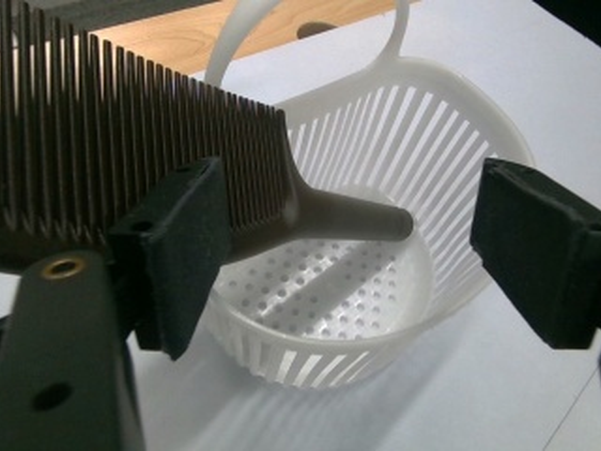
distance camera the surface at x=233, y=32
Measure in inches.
About 4.3 inches
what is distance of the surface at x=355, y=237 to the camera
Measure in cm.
About 18.7 centimeters
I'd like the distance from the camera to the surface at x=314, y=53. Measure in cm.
About 31.7 centimeters
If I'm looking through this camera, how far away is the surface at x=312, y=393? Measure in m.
About 0.185 meters
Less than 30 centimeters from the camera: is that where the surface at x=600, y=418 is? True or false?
True
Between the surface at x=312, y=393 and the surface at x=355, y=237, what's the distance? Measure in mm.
About 74 millimeters
